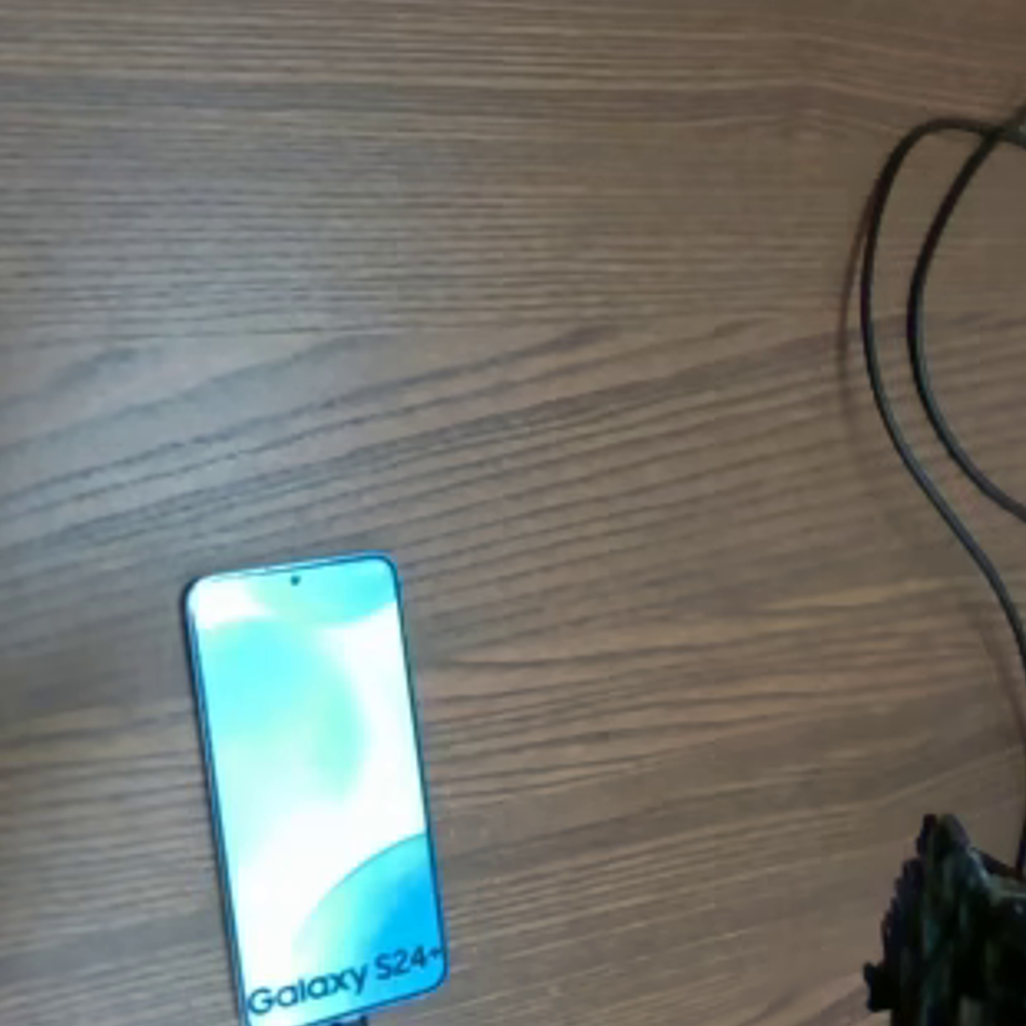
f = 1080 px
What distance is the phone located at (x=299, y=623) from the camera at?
14.5 inches
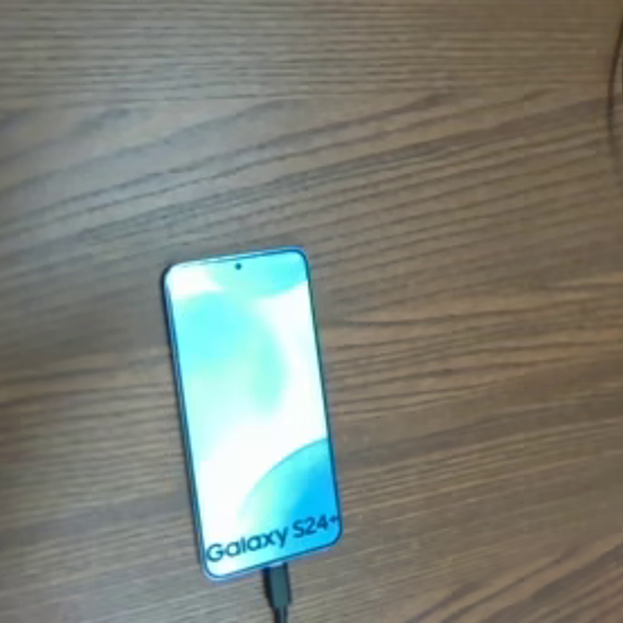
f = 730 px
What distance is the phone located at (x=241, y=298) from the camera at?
14.5 inches
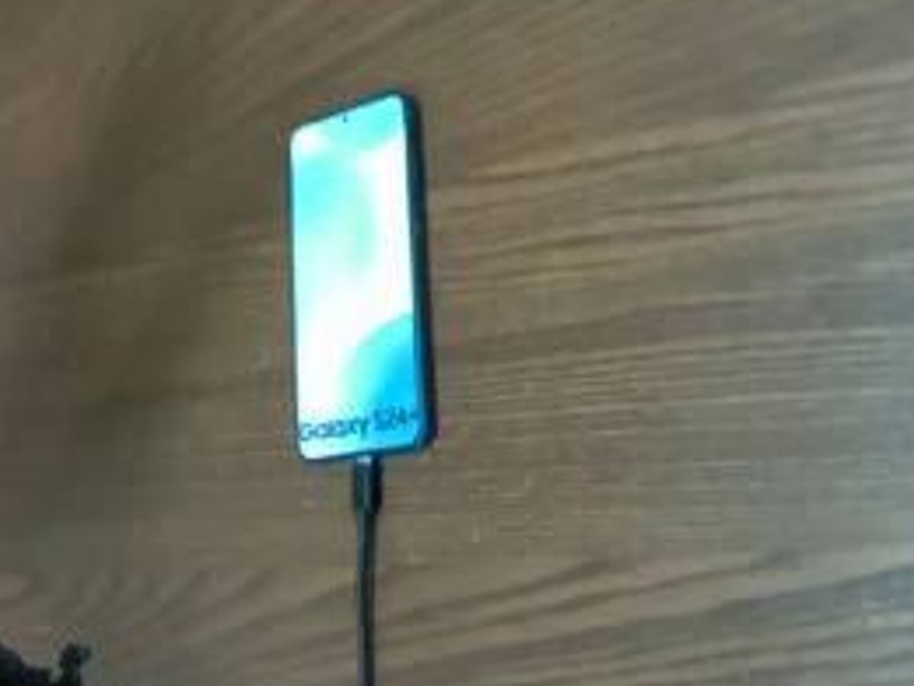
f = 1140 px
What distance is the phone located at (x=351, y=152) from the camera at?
20.2 inches
